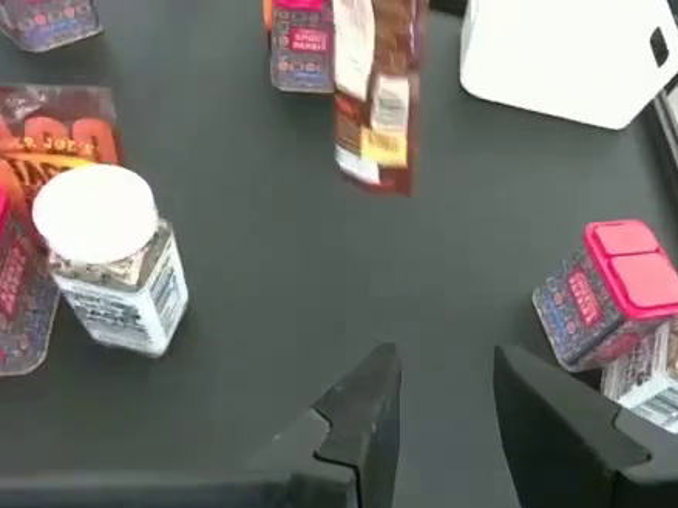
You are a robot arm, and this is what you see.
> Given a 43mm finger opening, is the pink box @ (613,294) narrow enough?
no
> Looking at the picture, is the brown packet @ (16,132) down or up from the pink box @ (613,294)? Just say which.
up
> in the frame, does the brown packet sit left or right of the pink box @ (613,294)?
left
